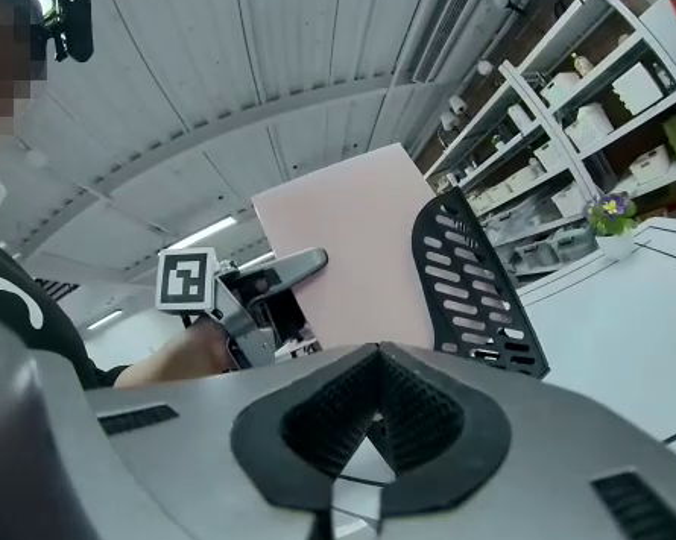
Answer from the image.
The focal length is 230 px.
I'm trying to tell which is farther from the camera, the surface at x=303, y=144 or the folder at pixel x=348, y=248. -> The surface at x=303, y=144.
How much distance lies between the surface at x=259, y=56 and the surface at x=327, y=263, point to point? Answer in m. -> 2.16 m.
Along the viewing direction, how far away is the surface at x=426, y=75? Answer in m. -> 1.85 m.
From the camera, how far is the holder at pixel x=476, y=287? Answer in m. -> 0.26 m.
